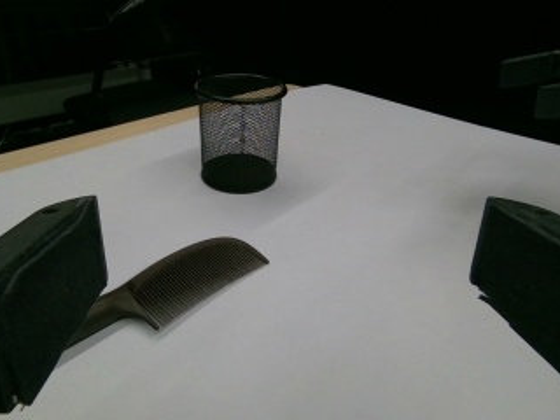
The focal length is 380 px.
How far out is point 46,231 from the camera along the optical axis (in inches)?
2.88

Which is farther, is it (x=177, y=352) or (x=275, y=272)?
(x=275, y=272)

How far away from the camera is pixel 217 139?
1.193 ft

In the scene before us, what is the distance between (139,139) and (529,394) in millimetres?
464

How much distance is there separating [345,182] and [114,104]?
103.8cm

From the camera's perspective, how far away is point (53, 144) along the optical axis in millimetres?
500

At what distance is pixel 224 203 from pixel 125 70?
146.4 centimetres

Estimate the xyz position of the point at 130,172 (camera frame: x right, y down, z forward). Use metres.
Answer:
(-0.165, -0.042, 0.412)

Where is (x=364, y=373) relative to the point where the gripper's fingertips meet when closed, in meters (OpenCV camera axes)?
(0.045, 0.096, 0.116)

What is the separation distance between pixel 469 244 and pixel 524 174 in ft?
0.649

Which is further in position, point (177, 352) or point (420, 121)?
point (420, 121)

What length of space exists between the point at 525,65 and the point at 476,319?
0.233 m

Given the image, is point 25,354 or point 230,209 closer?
point 25,354

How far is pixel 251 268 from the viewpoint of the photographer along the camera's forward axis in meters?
0.296

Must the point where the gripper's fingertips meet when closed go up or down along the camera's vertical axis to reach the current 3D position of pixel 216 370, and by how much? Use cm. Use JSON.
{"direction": "down", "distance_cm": 9.2}

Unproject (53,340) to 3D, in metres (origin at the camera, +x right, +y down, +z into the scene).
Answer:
(-0.045, 0.026, 0.073)

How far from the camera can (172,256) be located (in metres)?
0.290

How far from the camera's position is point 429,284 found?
0.299m

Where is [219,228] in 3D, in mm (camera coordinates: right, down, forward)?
(-54, 16, 339)

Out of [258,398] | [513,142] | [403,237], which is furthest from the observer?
[513,142]

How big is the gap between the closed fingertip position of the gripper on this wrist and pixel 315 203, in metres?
0.273

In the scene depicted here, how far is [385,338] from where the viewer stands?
252 mm

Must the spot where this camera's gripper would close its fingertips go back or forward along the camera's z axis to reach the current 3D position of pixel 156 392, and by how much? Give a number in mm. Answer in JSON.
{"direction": "forward", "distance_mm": 95}

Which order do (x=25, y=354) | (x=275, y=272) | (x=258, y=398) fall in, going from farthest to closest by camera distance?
(x=275, y=272) > (x=258, y=398) > (x=25, y=354)

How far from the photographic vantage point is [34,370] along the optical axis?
0.067 meters

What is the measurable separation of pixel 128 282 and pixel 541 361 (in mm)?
275

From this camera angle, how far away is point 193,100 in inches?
50.56
